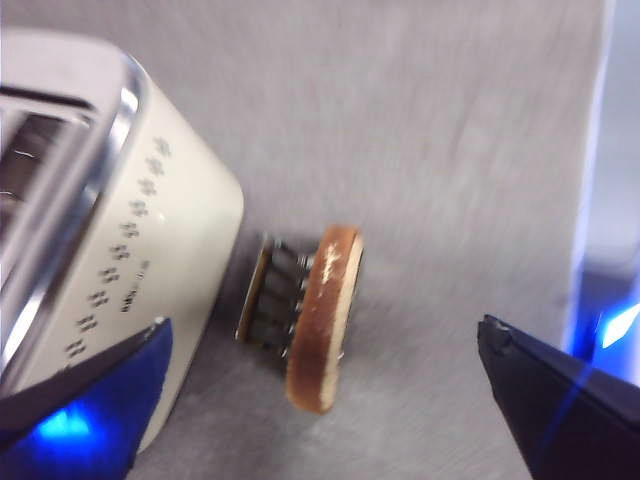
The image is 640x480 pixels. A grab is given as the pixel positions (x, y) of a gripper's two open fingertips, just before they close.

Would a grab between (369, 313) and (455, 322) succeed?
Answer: No

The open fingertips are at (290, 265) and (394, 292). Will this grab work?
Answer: Yes

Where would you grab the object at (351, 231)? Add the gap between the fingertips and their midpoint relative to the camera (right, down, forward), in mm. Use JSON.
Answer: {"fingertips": [[301, 274], [379, 283]], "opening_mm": 46, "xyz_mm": [7, 22, 262]}

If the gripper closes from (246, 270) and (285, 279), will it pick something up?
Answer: Yes

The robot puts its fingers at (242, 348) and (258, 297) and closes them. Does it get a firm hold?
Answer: No

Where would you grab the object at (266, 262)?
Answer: [[242, 286], [278, 296]]

